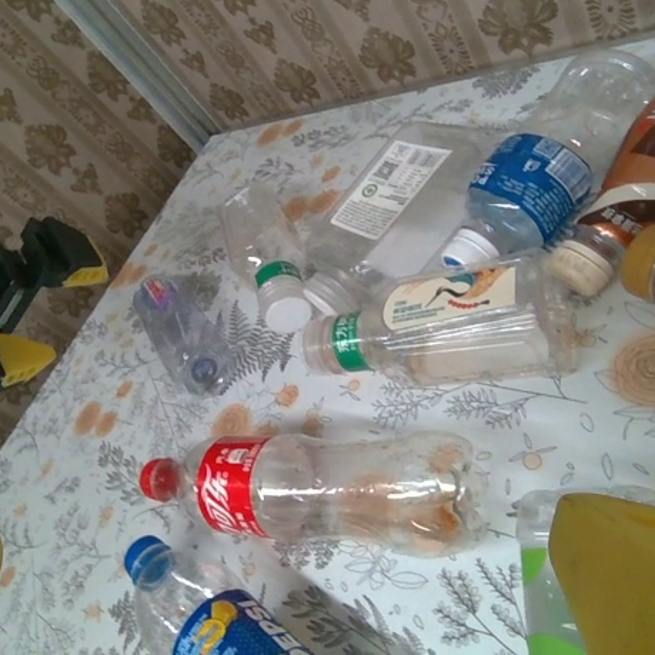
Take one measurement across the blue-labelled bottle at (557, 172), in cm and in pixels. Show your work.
Real size ~ 5.9 cm
Opposite edges: (510, 135), (588, 196)
Size in pixels = sqrt((588 - 510)**2 + (196 - 135)**2) = 99 px
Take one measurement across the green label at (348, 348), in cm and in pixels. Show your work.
Real size ~ 3.7 cm
Opposite edges: (341, 316), (354, 371)
Size in pixels = sqrt((354 - 341)**2 + (371 - 316)**2) = 57 px
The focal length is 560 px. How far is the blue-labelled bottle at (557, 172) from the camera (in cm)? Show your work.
Depth = focal length * real size / size in pixels = 560 * 5.9 / 99 = 33.4 cm
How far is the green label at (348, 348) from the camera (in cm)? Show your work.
Depth = focal length * real size / size in pixels = 560 * 3.7 / 57 = 36.4 cm
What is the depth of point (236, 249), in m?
0.490
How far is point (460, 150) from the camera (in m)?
0.386
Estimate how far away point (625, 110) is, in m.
0.350
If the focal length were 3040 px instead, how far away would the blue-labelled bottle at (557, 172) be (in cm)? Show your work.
Depth = focal length * real size / size in pixels = 3040 * 5.9 / 99 = 181.2 cm
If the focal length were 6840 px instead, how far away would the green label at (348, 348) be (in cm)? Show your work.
Depth = focal length * real size / size in pixels = 6840 * 3.7 / 57 = 444.0 cm
